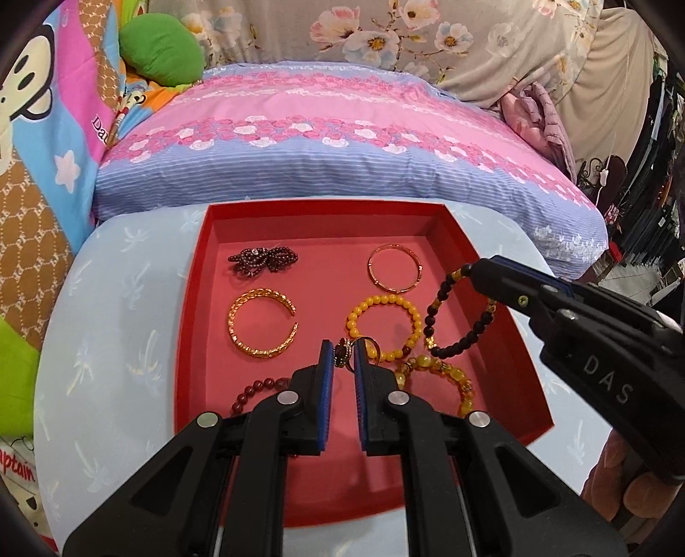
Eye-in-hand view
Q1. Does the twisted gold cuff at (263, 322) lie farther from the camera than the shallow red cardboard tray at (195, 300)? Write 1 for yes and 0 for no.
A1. 1

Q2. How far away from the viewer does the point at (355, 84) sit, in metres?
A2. 0.664 metres

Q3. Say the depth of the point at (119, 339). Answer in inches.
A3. 6.5 inches

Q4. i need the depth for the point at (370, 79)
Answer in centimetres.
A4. 72.3 centimetres

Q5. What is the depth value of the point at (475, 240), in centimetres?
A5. 31.0 centimetres

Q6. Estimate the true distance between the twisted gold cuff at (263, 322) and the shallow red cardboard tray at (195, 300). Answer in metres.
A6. 0.059 metres

